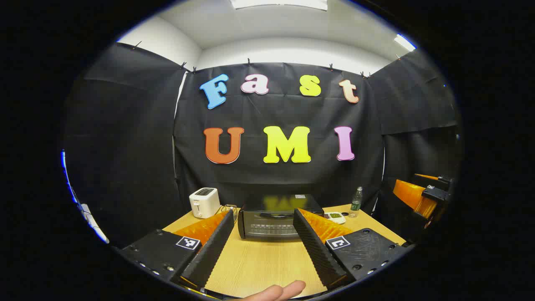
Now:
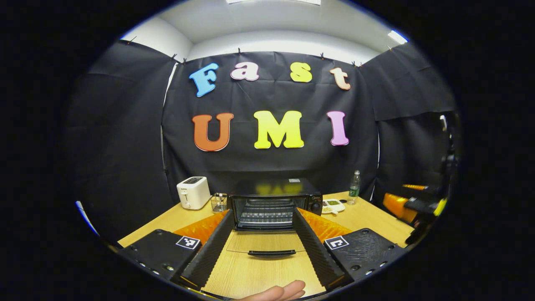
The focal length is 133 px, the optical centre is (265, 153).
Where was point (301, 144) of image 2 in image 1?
[308, 159]
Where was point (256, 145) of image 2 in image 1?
[265, 160]
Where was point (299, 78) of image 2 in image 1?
[308, 92]
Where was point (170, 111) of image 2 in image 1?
[181, 122]
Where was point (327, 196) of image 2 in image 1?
[330, 208]
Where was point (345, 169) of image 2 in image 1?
[349, 182]
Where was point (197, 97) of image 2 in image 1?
[208, 109]
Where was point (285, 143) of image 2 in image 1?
[293, 158]
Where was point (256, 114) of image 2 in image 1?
[265, 129]
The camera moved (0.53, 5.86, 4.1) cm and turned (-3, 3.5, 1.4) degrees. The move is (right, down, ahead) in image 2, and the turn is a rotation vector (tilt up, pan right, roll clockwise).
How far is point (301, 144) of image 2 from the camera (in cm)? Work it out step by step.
In image 1: (308, 159)
Lens distortion: small
Corrected for the turn = (308, 159) rotated by (3, -3.5, -1.4) degrees = (299, 151)
Shift in y = 151 - 144 = 7 px, too small to triangulate
Depth ≈ 85.1 cm
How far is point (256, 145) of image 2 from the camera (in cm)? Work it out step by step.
In image 1: (265, 160)
Lens distortion: small
Corrected for the turn = (265, 160) rotated by (3, -3.5, -1.4) degrees = (257, 153)
Shift in y = 153 - 145 = 8 px, too small to triangulate
Depth ≈ 84.4 cm
